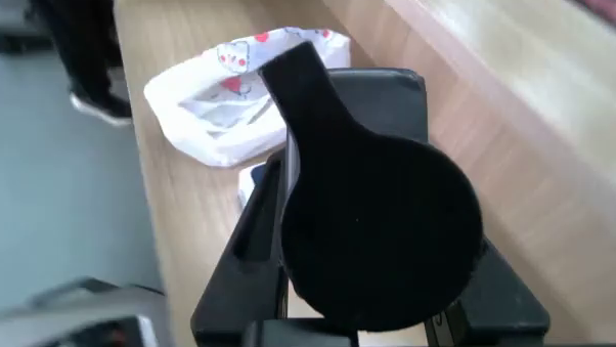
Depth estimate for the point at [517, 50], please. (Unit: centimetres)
29.4 centimetres
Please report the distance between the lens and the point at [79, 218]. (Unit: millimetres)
1181 millimetres
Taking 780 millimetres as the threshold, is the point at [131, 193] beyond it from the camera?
yep
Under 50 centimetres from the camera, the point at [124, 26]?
nope
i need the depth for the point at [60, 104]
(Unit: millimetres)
1459 millimetres
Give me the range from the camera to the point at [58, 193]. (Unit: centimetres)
122.2 centimetres
